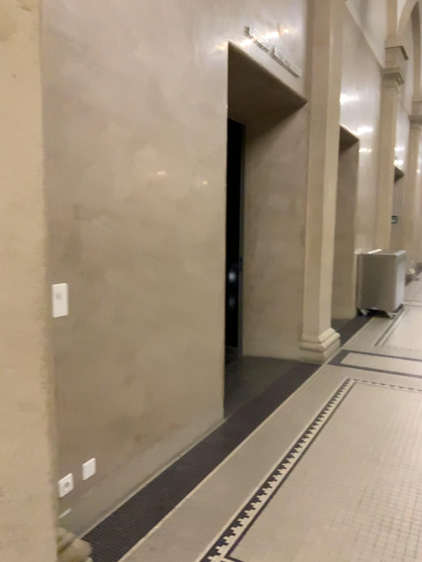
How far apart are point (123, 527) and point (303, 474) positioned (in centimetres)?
110

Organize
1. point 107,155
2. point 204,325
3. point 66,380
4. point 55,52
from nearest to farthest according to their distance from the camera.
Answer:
1. point 55,52
2. point 66,380
3. point 107,155
4. point 204,325

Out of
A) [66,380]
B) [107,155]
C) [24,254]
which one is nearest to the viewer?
[24,254]

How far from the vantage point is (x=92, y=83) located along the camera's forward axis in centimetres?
215

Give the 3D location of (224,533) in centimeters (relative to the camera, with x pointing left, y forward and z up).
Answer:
(-6, 226, -122)

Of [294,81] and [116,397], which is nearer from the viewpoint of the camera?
[116,397]

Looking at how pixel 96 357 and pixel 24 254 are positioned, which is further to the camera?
pixel 96 357

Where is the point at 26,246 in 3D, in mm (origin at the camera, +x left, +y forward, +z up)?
(574, 1461, 104)

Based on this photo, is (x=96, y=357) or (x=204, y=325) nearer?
(x=96, y=357)

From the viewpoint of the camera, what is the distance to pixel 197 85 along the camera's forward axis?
118 inches

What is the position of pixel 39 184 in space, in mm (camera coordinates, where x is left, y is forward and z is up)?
(548, 1502, 302)

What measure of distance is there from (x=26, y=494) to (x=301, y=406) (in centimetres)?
269

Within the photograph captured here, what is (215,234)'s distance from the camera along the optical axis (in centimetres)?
333

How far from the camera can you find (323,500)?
2.56 m

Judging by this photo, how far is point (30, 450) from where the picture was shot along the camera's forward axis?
1528 millimetres

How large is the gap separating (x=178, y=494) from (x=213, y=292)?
4.40 ft

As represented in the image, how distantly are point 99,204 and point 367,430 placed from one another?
2.49m

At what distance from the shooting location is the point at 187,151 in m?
2.93

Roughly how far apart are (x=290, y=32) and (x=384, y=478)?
3773mm

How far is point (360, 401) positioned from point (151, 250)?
7.71ft

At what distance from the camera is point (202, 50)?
3016 mm

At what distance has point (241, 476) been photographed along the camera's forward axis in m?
2.77

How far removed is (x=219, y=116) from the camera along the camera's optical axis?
326cm
